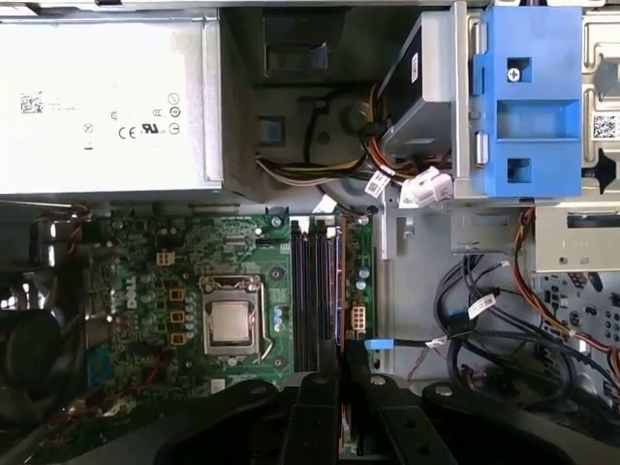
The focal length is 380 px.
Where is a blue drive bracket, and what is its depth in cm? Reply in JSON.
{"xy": [528, 97], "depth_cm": 16.3}
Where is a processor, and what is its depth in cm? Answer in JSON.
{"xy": [231, 323], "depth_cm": 31.6}
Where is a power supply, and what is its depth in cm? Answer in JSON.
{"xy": [108, 97], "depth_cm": 17.3}
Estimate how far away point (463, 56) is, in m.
0.168
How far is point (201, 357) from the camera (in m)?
0.322
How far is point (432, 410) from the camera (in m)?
0.103
